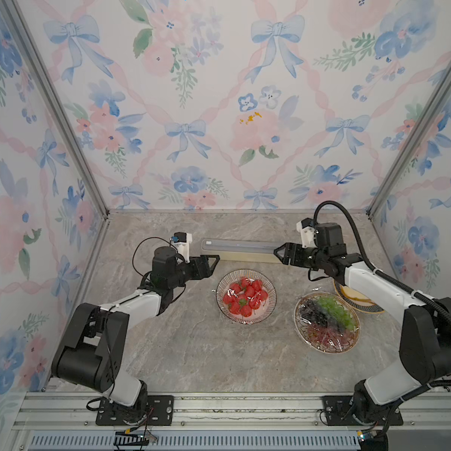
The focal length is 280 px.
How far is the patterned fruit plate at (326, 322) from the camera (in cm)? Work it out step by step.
Physical size ≈ 20.2 cm
Edges: (326, 291), (326, 354)
Size in the image = 354 - 291 = 63 px
Distance = focal length × physical size / size in the image = 280 × 20.2 / 63 = 89.8 cm
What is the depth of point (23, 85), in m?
0.776
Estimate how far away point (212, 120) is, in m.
0.962
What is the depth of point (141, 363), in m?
0.840
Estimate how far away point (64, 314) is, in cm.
97.9
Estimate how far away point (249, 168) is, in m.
1.103
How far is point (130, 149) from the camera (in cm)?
103.9
